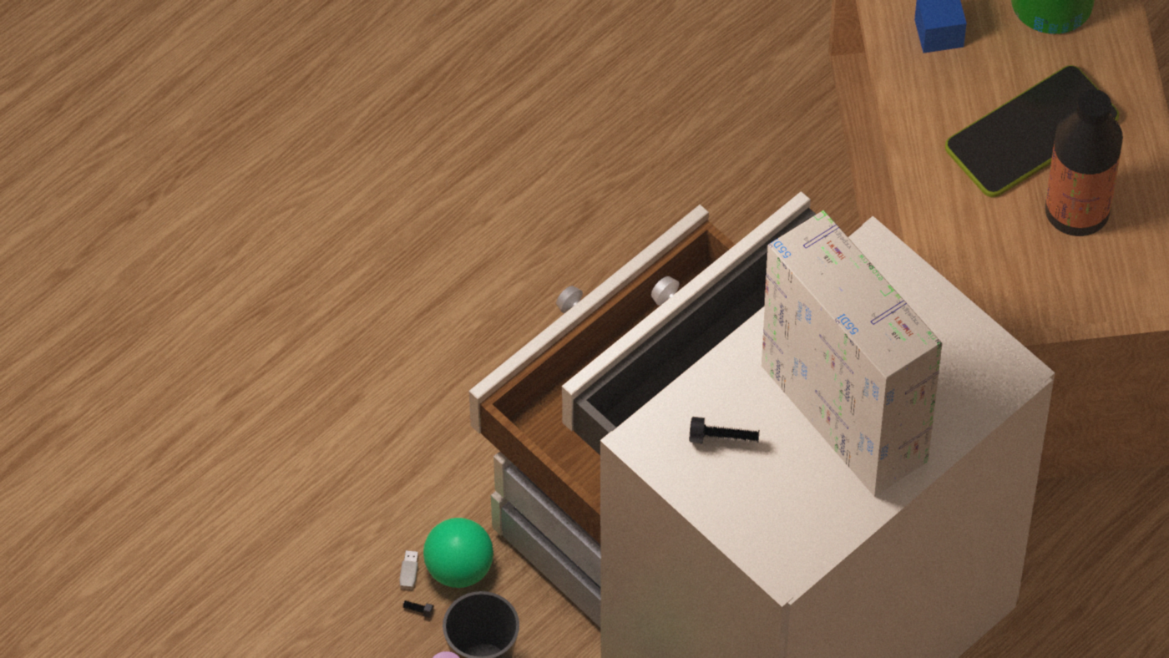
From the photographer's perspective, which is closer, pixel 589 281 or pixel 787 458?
pixel 787 458

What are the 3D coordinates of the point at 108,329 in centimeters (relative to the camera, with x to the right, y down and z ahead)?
(-46.9, 0.0, 457.7)

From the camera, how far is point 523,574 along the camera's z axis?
4.434 m

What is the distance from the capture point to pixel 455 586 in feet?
14.433

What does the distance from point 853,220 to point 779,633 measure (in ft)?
2.507

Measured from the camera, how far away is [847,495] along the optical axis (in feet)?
13.093

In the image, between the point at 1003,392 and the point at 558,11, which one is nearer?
the point at 1003,392

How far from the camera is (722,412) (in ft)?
13.236

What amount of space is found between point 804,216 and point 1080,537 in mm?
498

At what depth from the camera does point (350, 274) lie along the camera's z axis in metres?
4.609

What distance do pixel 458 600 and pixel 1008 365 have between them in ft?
1.965

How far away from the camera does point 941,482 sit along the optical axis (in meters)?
4.013

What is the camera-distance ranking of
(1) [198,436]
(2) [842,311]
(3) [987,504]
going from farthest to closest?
(1) [198,436]
(3) [987,504]
(2) [842,311]

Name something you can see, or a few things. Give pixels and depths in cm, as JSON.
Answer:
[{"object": "ball", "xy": [457, 552], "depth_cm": 437.5}]

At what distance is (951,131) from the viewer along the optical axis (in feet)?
14.386

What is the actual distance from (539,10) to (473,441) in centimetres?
51.4

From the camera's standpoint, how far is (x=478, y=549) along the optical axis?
14.377 feet

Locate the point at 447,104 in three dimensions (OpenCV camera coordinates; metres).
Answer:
(-0.139, -0.228, 4.713)
